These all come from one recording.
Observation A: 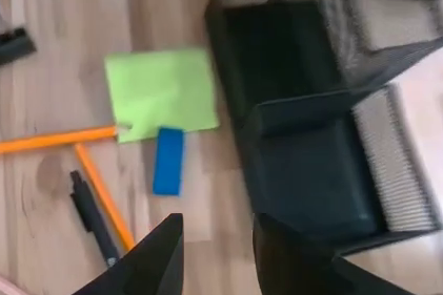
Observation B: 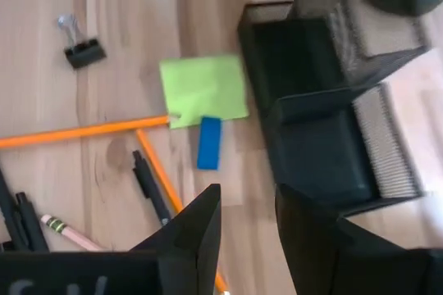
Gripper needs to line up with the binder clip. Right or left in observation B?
left

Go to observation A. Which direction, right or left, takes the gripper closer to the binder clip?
left

